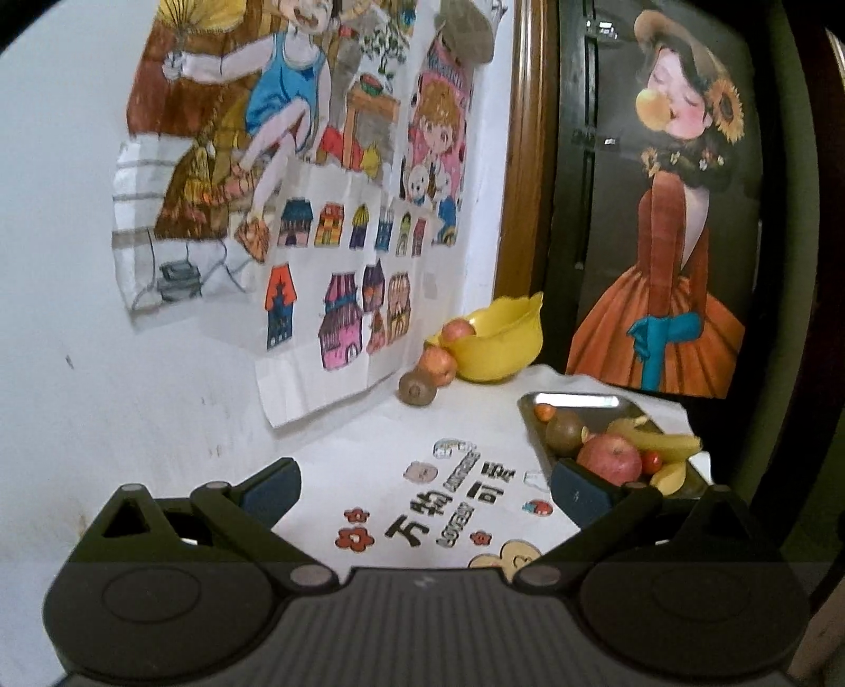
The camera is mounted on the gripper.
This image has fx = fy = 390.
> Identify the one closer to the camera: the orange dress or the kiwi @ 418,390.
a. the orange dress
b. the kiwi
b. the kiwi
